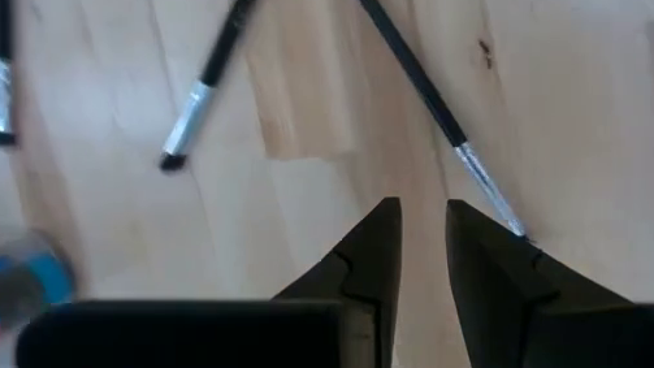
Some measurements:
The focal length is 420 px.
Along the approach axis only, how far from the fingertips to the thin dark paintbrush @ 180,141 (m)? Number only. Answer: 0.092
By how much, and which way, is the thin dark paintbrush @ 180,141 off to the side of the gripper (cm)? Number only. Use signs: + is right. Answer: -10.7
